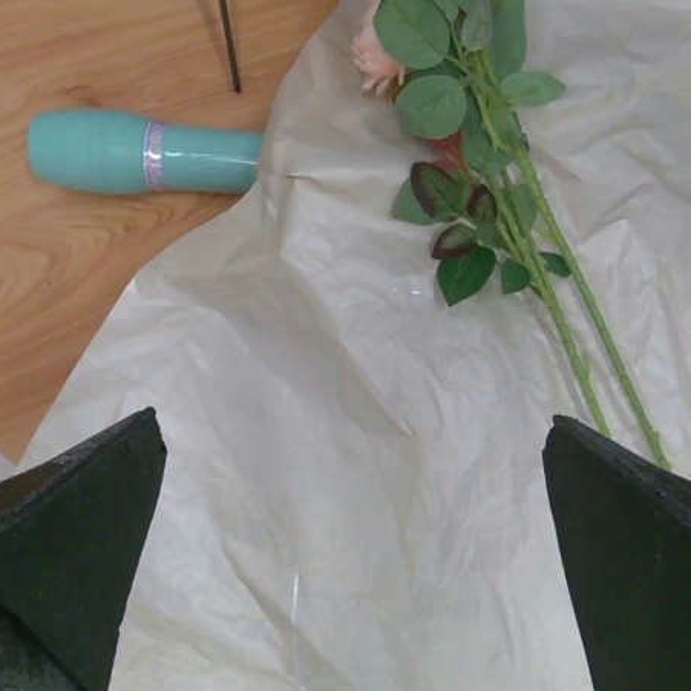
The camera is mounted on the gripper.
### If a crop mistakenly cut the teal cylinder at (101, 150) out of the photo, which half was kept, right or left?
right

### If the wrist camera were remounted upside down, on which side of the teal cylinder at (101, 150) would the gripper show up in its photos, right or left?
left

